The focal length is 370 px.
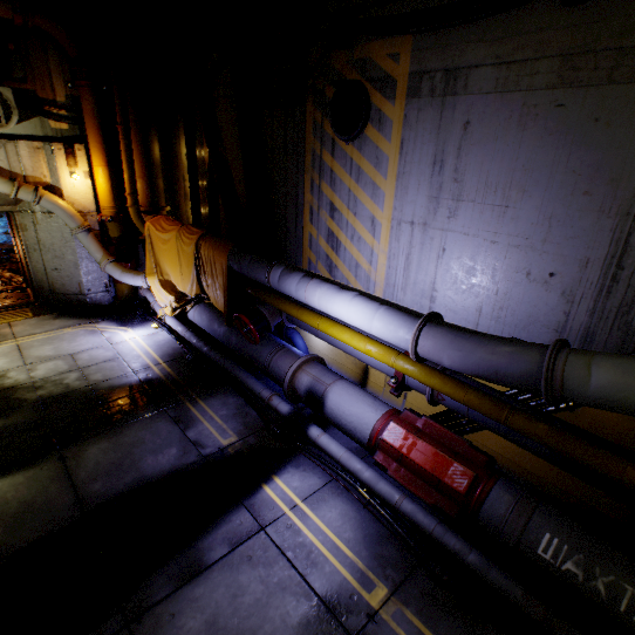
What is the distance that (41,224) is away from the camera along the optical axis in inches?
374

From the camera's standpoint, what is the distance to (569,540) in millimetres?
3633

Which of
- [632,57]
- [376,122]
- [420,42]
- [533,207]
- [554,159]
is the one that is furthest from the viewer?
[376,122]

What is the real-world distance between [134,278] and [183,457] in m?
5.58

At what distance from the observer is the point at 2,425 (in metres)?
6.03

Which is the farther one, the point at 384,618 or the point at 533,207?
the point at 533,207

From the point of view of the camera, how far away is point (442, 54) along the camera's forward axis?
4.53m

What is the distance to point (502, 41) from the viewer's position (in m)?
4.02

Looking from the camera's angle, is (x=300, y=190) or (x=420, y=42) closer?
(x=420, y=42)

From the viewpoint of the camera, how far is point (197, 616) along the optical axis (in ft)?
12.0

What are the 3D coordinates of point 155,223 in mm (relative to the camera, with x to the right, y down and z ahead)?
(-3985, -2327, 9451)

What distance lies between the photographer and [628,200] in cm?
352

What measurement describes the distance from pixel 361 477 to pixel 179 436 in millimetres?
2905

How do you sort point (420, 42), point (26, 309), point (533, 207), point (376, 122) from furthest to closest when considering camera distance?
point (26, 309) → point (376, 122) → point (420, 42) → point (533, 207)

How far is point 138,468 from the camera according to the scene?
5.32 m

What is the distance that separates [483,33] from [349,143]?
7.48ft

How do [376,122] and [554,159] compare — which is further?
[376,122]

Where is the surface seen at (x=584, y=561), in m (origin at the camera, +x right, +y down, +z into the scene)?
(2.57, 2.36, 3.49)

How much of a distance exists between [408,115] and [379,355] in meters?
3.28

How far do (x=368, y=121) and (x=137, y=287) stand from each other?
8796 mm

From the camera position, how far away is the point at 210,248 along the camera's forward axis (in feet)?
25.3

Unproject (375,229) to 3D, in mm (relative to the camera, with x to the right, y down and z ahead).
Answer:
(934, -1406, 5940)

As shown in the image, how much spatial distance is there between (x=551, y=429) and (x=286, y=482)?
3.35m
